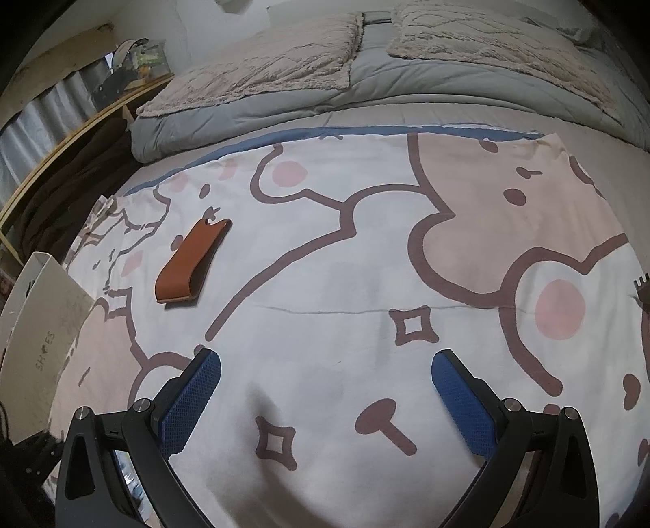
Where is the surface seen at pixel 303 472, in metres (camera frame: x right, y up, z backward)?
(-0.012, -0.098, -0.100)

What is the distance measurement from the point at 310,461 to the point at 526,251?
19.4 cm

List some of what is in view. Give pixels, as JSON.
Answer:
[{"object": "wooden bed rail", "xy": [68, 142]}]

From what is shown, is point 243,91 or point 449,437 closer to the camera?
point 449,437

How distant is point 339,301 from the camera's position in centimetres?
15.9

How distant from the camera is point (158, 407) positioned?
61 millimetres

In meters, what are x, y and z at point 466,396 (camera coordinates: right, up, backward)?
(0.051, -0.042, -0.074)

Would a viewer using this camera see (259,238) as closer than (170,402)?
No

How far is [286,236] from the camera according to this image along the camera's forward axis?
21.0 cm

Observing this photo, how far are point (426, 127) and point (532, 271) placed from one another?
9.48 inches

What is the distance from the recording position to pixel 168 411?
61 mm

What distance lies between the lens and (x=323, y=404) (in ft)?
0.402

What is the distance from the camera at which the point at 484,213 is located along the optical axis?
0.173 metres

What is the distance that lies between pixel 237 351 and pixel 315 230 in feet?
0.369

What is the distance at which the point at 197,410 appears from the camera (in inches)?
3.07

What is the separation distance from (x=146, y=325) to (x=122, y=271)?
0.151 meters

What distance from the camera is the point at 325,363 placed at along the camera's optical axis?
13.7cm

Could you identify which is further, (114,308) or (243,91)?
(243,91)
